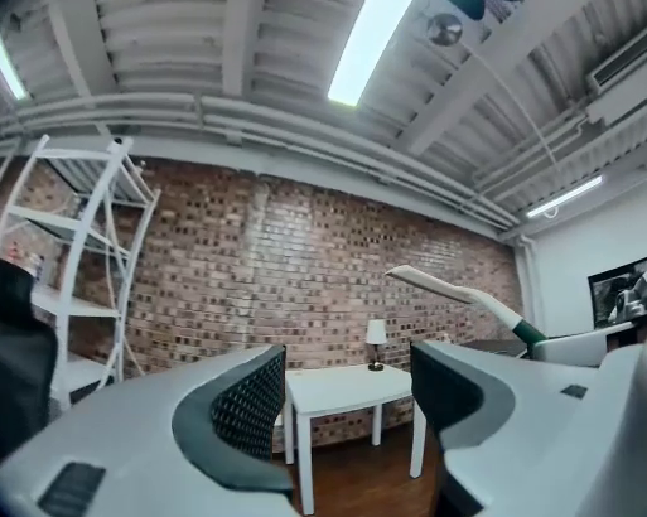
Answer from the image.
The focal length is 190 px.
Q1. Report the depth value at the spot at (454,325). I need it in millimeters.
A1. 1892 millimeters

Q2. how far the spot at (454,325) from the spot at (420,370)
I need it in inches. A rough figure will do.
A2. 98 inches

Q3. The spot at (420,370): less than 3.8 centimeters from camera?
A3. no

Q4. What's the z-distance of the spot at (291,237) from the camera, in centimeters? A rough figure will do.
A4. 158 centimeters

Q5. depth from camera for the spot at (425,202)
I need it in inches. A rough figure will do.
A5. 90 inches

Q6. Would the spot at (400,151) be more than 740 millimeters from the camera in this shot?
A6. yes

